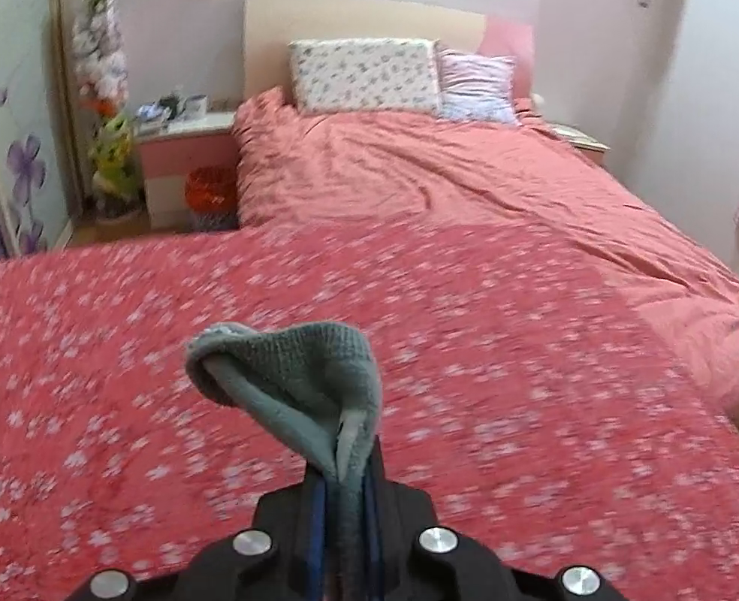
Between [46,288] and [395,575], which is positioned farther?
[46,288]

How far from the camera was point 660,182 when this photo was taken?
101.41 inches

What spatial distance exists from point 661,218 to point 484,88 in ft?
3.527

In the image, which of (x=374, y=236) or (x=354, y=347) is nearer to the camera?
(x=354, y=347)

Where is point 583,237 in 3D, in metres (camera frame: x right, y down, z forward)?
(0.576, -0.179, 1.144)

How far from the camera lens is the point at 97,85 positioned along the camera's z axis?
1.575m

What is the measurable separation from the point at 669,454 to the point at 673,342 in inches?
26.50

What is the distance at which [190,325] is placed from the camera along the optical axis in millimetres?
316

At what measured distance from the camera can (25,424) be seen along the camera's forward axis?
0.726 feet

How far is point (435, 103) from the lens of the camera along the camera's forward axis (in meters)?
1.963

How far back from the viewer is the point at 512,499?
0.226m

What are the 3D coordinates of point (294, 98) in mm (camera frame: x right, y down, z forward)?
(-310, -873, 1839)

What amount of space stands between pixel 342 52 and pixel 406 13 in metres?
0.420

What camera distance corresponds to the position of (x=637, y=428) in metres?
0.274

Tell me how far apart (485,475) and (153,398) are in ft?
0.661

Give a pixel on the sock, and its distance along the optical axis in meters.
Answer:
[303, 378], 0.113 meters

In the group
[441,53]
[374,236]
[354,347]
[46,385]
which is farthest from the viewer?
[441,53]

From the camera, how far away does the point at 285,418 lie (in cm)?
10.8
